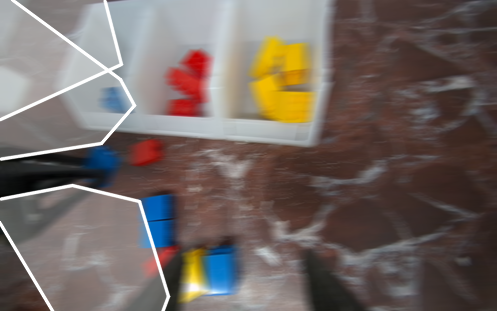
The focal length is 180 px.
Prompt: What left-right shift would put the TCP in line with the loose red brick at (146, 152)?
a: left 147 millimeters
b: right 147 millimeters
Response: a

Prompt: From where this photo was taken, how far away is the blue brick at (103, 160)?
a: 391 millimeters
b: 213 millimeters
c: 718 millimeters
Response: b

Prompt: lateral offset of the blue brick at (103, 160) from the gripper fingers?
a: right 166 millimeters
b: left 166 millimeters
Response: b

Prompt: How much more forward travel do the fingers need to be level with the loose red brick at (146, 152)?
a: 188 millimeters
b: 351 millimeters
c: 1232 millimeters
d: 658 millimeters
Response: a

